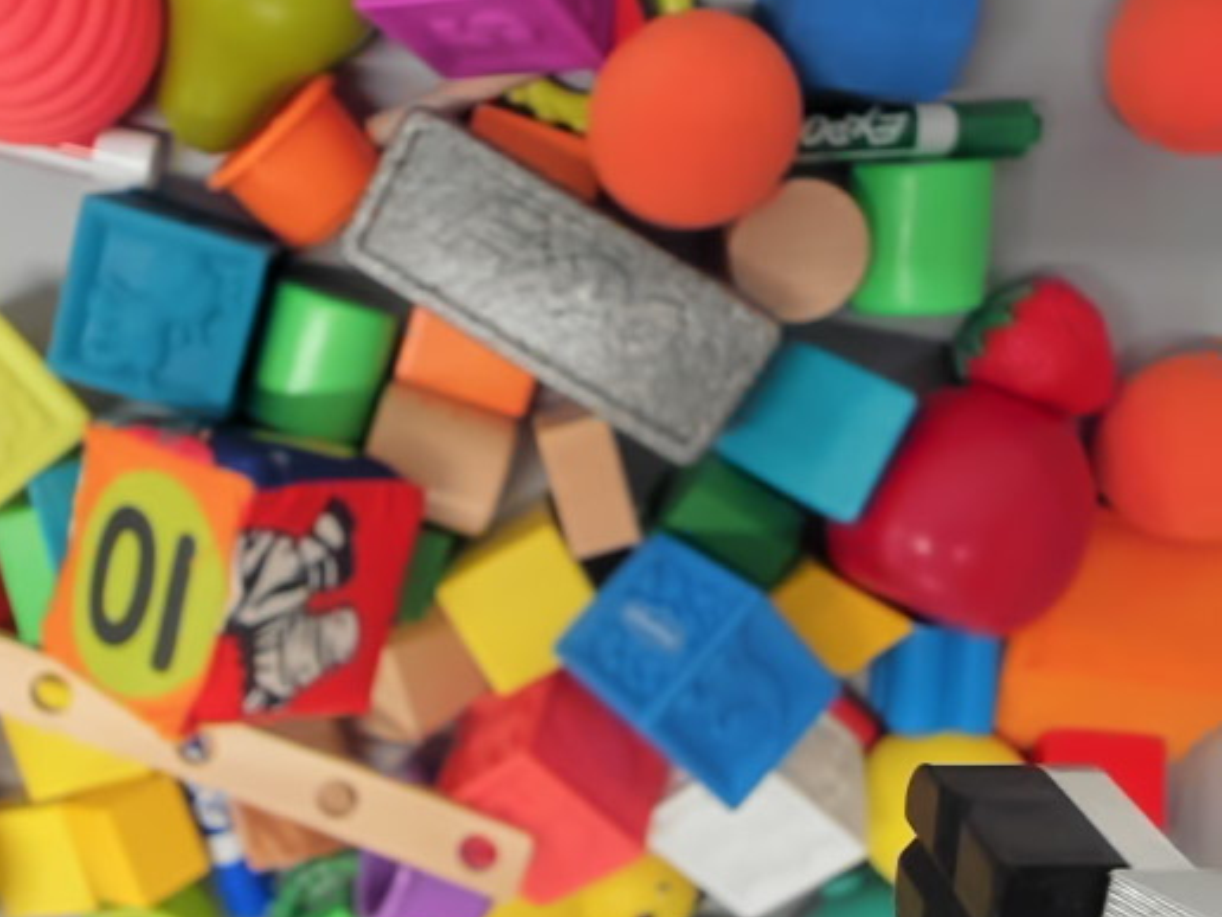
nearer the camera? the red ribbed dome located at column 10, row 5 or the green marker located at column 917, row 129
The red ribbed dome.

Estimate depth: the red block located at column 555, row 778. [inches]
15.0 in.

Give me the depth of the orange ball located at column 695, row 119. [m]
0.327 m.

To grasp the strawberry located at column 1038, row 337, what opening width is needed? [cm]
4.6 cm.

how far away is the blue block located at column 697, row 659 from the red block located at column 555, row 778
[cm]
6.6 cm.

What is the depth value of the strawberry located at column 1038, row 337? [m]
0.380 m.

